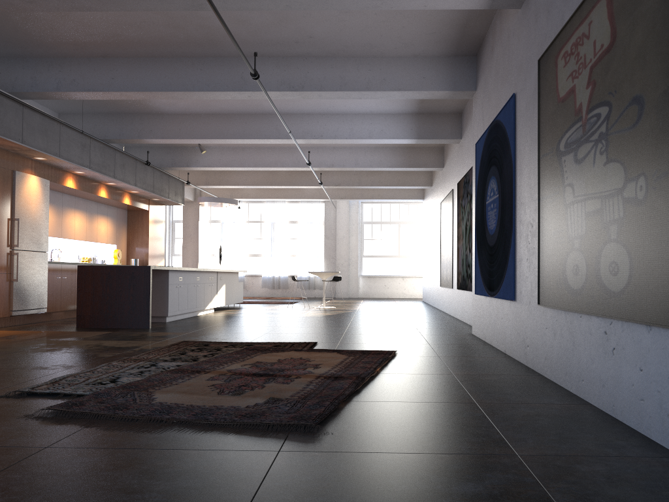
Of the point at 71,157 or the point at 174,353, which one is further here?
the point at 71,157

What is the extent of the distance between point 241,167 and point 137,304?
6098 mm

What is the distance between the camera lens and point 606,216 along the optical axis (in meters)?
3.50

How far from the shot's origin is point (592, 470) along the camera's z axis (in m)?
2.45

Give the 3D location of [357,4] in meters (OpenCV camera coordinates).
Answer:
(-0.02, -2.52, 5.63)

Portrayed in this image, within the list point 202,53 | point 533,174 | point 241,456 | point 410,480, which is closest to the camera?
point 410,480

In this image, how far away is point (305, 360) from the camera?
5.42 metres

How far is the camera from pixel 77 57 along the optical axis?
27.6ft

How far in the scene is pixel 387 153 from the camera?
14.1 metres

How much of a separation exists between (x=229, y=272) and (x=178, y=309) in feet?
12.3

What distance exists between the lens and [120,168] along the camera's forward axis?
11738mm

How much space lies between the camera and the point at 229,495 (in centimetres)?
215

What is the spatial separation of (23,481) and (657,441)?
9.42ft

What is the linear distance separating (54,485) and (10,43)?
25.4 feet

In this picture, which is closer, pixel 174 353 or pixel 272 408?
pixel 272 408

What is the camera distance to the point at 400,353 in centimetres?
620

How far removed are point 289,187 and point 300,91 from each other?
899 cm

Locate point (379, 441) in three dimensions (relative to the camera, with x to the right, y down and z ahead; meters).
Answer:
(0.10, 0.88, 2.87)

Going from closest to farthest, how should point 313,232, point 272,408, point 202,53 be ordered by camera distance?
point 272,408, point 202,53, point 313,232

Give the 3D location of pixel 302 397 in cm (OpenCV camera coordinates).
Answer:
(-37, 87, 376)

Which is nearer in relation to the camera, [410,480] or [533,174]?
[410,480]

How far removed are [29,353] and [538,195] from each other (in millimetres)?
5241

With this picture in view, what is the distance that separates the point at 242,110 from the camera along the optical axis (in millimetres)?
11000
